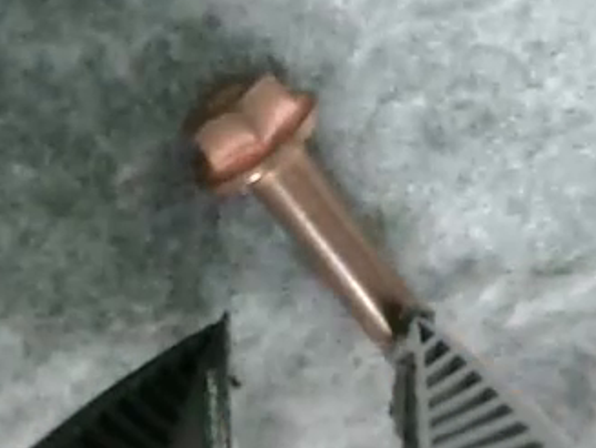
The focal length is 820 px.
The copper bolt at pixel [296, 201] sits 11 cm from the camera.
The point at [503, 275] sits 13 cm from the camera.
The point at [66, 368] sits 11 cm from the camera.
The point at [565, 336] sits 13 cm from the camera.
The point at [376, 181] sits 12 cm from the camera.
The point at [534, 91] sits 13 cm from the camera.
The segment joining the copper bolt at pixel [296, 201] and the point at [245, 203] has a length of 1 cm.
